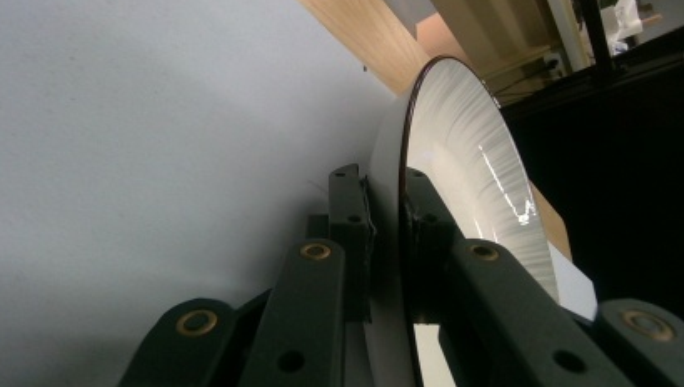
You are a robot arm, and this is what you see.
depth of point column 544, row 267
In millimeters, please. 206 mm.
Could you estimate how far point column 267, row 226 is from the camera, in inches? 4.1 in.
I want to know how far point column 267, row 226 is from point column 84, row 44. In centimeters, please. 6.0 cm.
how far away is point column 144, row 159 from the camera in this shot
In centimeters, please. 8.2 cm.
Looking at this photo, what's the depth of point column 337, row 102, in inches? 5.6 in.
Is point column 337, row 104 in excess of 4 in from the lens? Yes.
